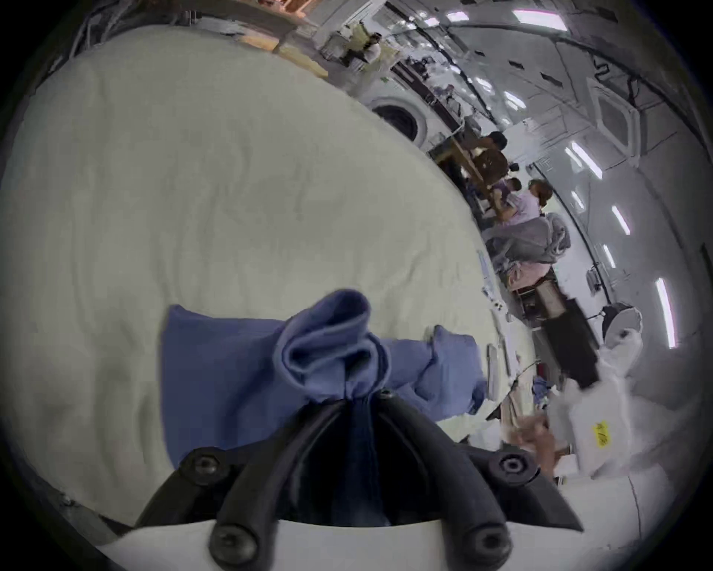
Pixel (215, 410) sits 10.8cm from the camera.
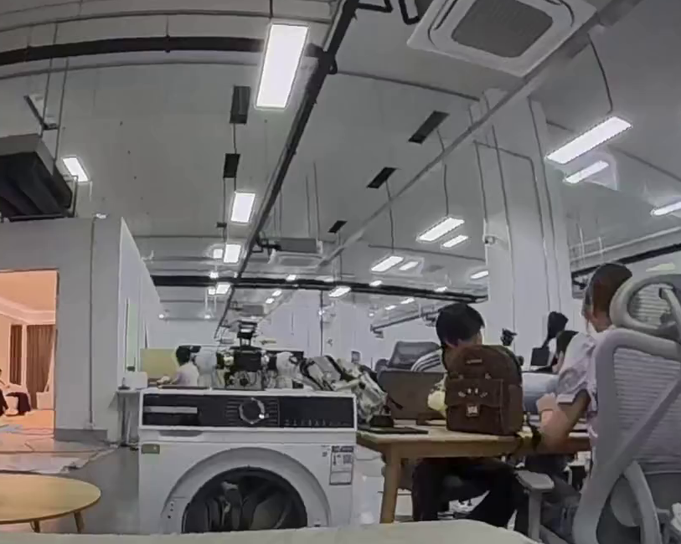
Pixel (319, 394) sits 125.2cm from the camera.
